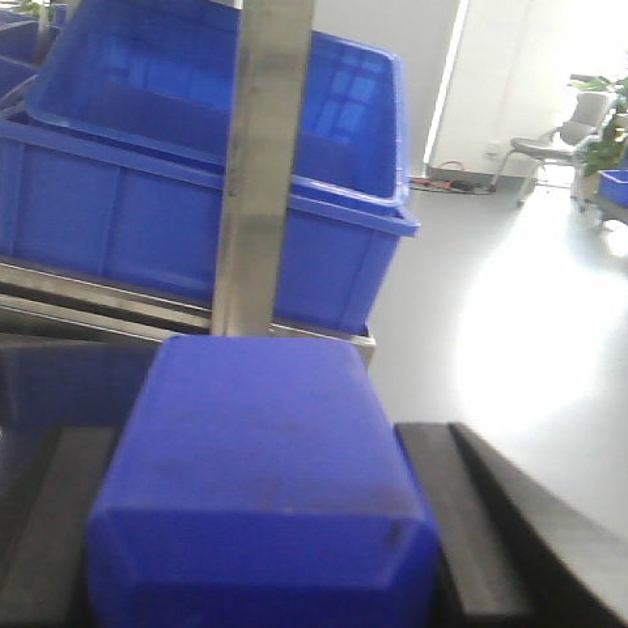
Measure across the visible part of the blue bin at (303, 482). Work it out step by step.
Physical size ≈ 3.9 cm
Edges: (104, 482), (415, 482)
Size in the image = 415 − 104 = 311 px
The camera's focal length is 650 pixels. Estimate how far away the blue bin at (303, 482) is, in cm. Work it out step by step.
Distance from the camera = focal length × physical size / size in the image = 650 × 3.9 / 311 = 8.2 cm
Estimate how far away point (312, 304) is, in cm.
71.3
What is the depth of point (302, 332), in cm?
70.4
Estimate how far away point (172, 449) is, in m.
0.087
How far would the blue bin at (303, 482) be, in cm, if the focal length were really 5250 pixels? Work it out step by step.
Distance from the camera = focal length × physical size / size in the image = 5250 × 3.9 / 311 = 65.8 cm
